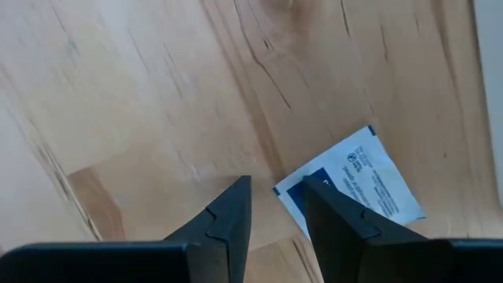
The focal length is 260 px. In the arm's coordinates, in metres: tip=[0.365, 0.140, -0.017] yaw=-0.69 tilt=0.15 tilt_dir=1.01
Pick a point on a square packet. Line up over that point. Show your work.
Square packet: at (354, 185)
Spot straight below the gripper: (278, 186)
Offset right in the image ≈ 0.029 m
Offset up in the image ≈ 0.004 m
Image right, in the arm's axes = (cos(yaw), sin(yaw)) = (cos(-0.69), sin(-0.69)) = (0.771, -0.637)
Image up, in the arm's axes = (-sin(yaw), cos(yaw)) = (0.637, 0.771)
Move = offset right * image right + offset up * image up = 0.029 * (0.771, -0.637) + 0.004 * (0.637, 0.771) = (0.025, -0.015) m
New position = tip + move = (0.365, 0.140) + (0.025, -0.015) = (0.390, 0.125) m
Distance to move = sqrt(0.025^2 + (-0.015)^2) = 0.029 m
Lined up already (within 0.02 m)? 0.029 >= 0.02, so no
